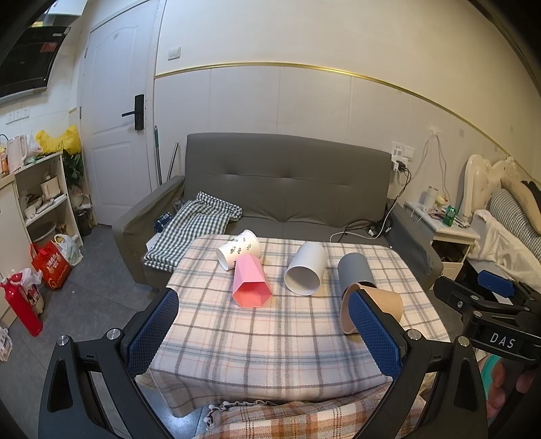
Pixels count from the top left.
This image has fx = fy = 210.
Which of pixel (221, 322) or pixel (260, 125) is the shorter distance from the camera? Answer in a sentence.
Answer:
Pixel (221, 322) is closest.
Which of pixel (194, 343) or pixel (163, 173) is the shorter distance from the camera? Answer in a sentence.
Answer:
Pixel (194, 343) is closest.
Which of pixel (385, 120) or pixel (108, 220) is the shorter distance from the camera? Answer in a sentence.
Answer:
Pixel (385, 120) is closest.
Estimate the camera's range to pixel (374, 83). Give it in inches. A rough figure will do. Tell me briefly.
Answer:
32in from the camera.
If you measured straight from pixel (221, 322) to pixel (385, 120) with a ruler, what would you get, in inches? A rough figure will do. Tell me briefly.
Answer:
Best guess: 50in.
